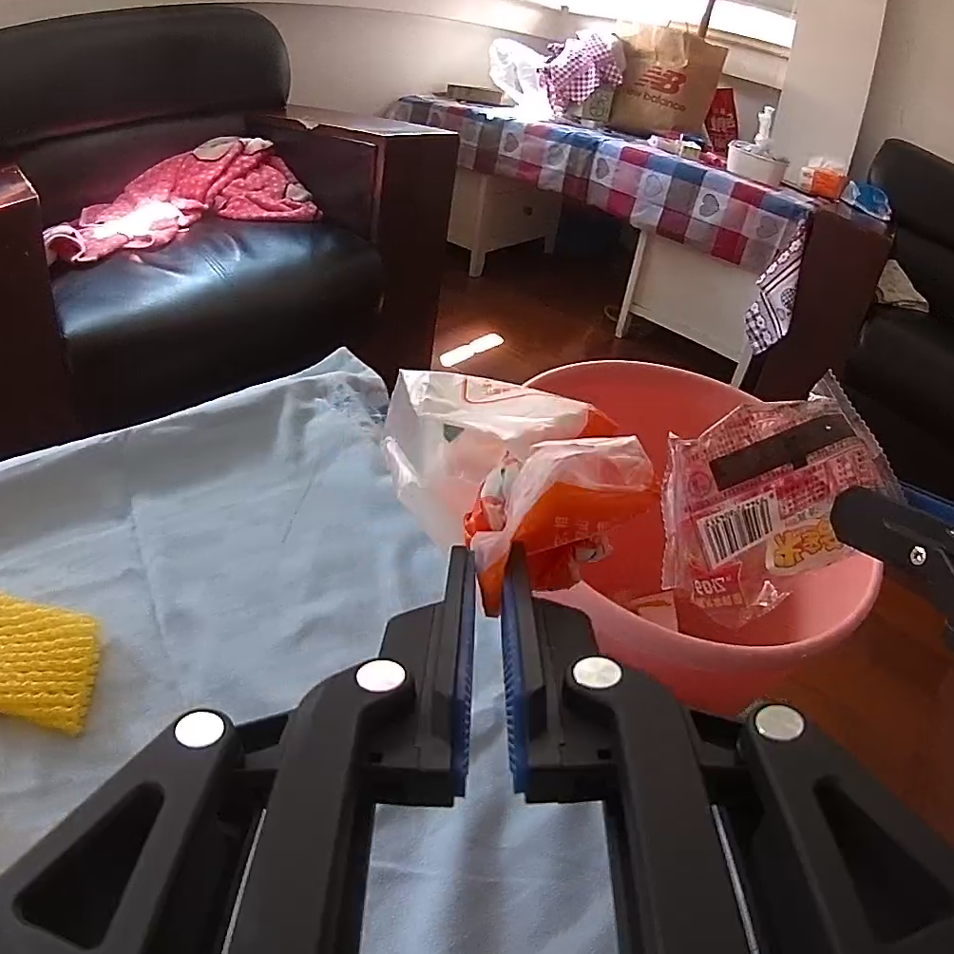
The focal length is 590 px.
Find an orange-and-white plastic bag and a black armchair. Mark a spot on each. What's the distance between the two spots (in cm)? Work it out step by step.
Orange-and-white plastic bag: at (559, 498), depth ≈ 11.9 cm
Black armchair: at (67, 107), depth ≈ 81.5 cm
Gap across the image ≈ 105.6 cm
Depth gap = 81.5 - 11.9 = 69.6 cm
Total distance = √(gap across the image² + depth gap²) = √(105.6² + 69.6²) = 126.5 cm
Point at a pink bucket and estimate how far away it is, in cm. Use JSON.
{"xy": [654, 399], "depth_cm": 38.3}
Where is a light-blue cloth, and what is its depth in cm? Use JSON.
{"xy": [237, 541], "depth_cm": 26.2}
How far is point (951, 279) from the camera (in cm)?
119.4
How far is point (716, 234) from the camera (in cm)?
127.1
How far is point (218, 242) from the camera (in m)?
0.887
